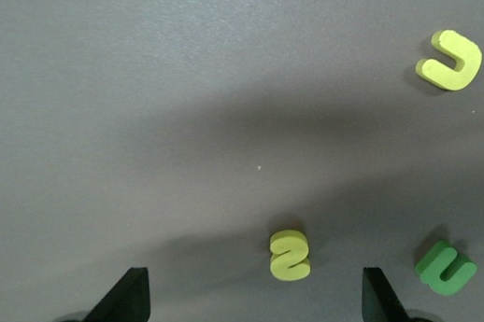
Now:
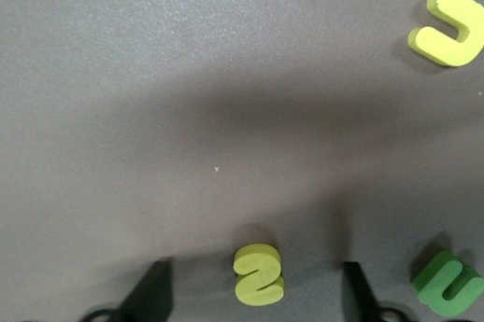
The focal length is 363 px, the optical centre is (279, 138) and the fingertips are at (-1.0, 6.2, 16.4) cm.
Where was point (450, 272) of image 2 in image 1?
[447, 257]
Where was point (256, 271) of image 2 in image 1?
[288, 252]
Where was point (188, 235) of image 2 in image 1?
[233, 221]
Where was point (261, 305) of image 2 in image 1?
[290, 280]
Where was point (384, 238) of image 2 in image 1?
[393, 228]
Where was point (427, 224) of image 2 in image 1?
[429, 217]
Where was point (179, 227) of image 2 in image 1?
[226, 214]
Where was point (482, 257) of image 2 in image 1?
[474, 246]
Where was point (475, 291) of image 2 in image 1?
[467, 274]
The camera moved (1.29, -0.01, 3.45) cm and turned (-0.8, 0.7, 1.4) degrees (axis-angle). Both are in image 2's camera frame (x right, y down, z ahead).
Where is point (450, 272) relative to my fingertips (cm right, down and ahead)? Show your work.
Same point in image 1: (447, 257)
Lens distortion: small
With the camera's turn undone = (447, 257) rotated by (0.8, -0.7, -1.4) degrees = (444, 247)
Disparity in y = 247 − 272 = -25 px
Pixels from centre = 247 − 138 = 109 px
Depth = (focal length × move down − pixels from centre × move ahead) ÷ disparity = (363 × (-0.01) − 109 × 3.45) ÷ (-25) = (-3.63 − 376.05) ÷ (-25) = -379.68 ÷ (-25) = 15.2 cm
Right of the camera = (x − centre x) × depth ÷ focal length = (450 − 279) × 15.2 ÷ 363 = 7.2 cm
Down from the camera = (y − centre y) × depth ÷ focal length = (272 − 138) × 15.2 ÷ 363 = 5.6 cm
Offset = (right, down, depth) − fingertips = (7.2, 5.6, 15.2) − (-1.0, 6.2, 16.4) = (8.2, -0.6, -1.2) cm
Would closing now pinch that exact spot? no
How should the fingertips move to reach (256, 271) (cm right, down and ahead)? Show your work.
Same point in image 1: (288, 252)
Lens distortion: small
With the camera's turn undone = (288, 252) rotated by (0.8, -0.7, -1.4) degrees = (286, 246)
Disparity in x = 286 − 256 = 30 px
Pixels from centre = 286 − 279 = 7 px
Depth = (focal length × move right − pixels from centre × move ahead) ÷ disparity = (363 × 1.29 − 7 × 3.45) ÷ 30 = (468.27 − 24.15) ÷ 30 = 444.12 ÷ 30 = 14.8 cm
Right of the camera = (x − centre x) × depth ÷ focal length = (256 − 279) × 14.8 ÷ 363 = -0.9 cm
Down from the camera = (y − centre y) × depth ÷ focal length = (271 − 138) × 14.8 ÷ 363 = 5.4 cm
Offset = (right, down, depth) − fingertips = (-0.9, 5.4, 14.8) − (-1.0, 6.2, 16.4) = (0.1, -0.8, -1.6) cm
Would closing now pinch that exact spot? yes
